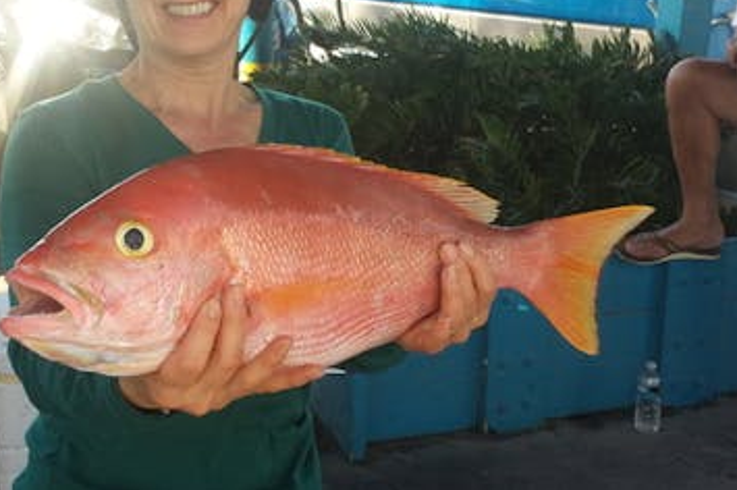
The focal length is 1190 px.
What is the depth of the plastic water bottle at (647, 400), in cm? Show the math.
Edges: (651, 360), (646, 432)
Physical size: about 25.4 cm
Apparent size = sqrt((651 - 646)^2 + (432 - 360)^2) = 72 px
Distance from the camera = focal length * physical size / apparent size = 1190 * 25.4 / 72 = 419.8 cm
